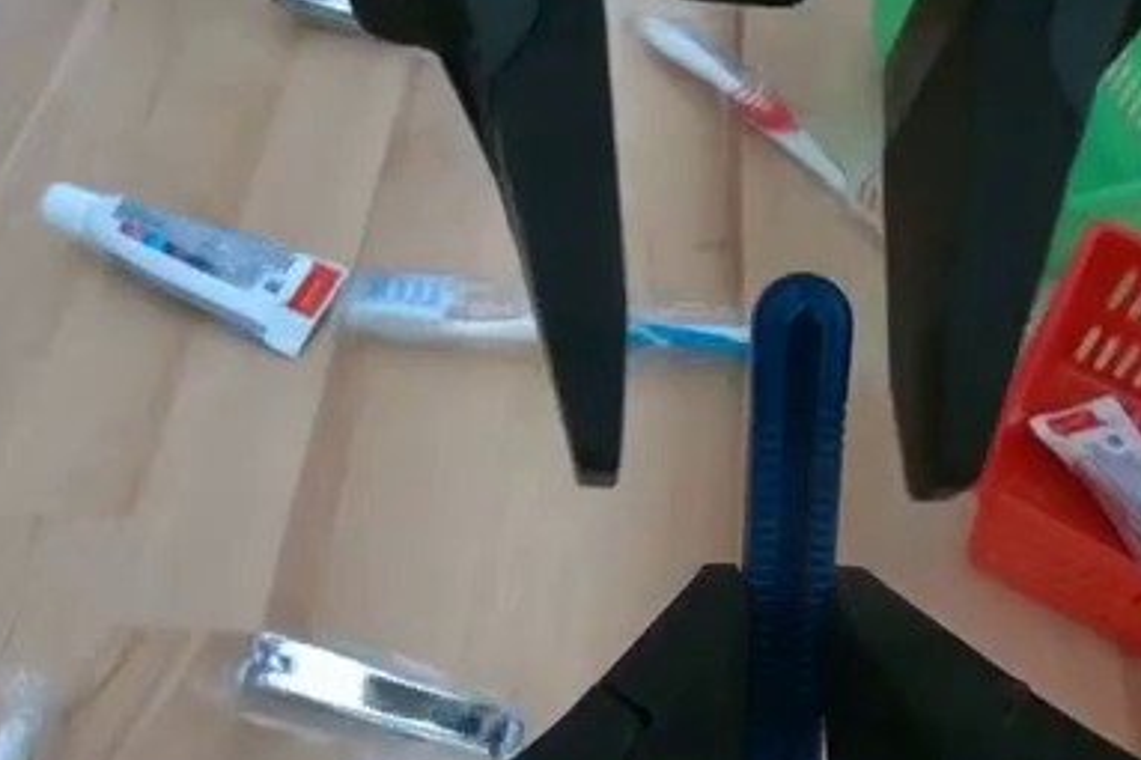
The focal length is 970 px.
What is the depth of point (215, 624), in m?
0.27
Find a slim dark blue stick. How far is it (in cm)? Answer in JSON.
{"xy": [805, 323], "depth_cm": 9.6}
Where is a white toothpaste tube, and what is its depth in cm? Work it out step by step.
Position in the image: (260, 284)
Edge pixels: (57, 182), (321, 314)
Size in the image = √((321 − 57)² + (314 − 182)²) = 295 px
True size ≈ 10.1 cm
Depth = focal length × true size ÷ size in the image = 970 × 10.1 ÷ 295 = 33.2 cm
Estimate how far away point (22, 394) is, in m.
0.31
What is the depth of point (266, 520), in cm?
29.0
